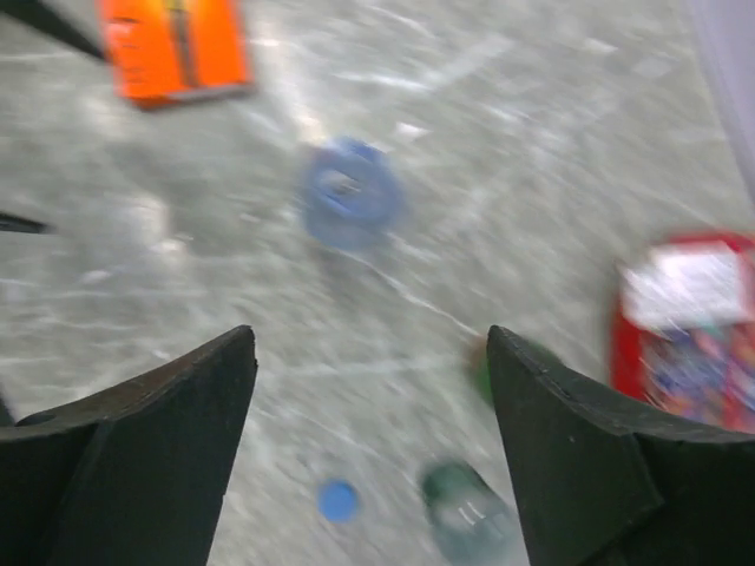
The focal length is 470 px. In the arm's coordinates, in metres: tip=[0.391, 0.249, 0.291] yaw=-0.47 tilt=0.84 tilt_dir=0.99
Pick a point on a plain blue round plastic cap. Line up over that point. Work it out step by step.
Plain blue round plastic cap: at (339, 500)
Where the gripper would land: (344, 288)
Error right in the picture ≈ -0.007 m
Error up in the picture ≈ -0.194 m
Picture right, in the arm's axes = (cos(yaw), sin(yaw)) = (cos(-0.47), sin(-0.47)) = (0.892, -0.453)
Picture up, in the arm's axes = (-sin(yaw), cos(yaw)) = (0.453, 0.892)
Move = error right × picture right + error up × picture up = -0.007 × (0.892, -0.453) + (-0.194) × (0.453, 0.892) = (-0.094, -0.170) m
Goal = tip + move = (0.391, 0.249) + (-0.094, -0.170) = (0.297, 0.079) m
Distance to move = √((-0.094)² + (-0.170)²) = 0.194 m
Lined up to begin with (within 0.02 m)? 0.194 ≥ 0.02, so no
